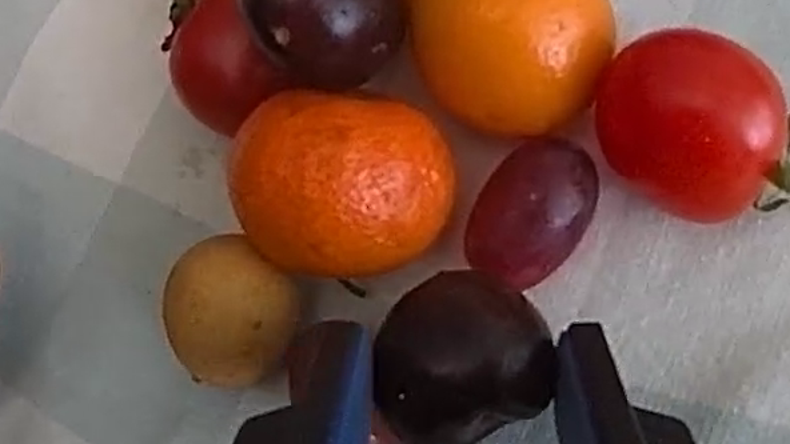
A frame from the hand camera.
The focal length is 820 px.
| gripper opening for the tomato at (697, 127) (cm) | 3 |
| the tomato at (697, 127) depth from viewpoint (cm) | 12 |
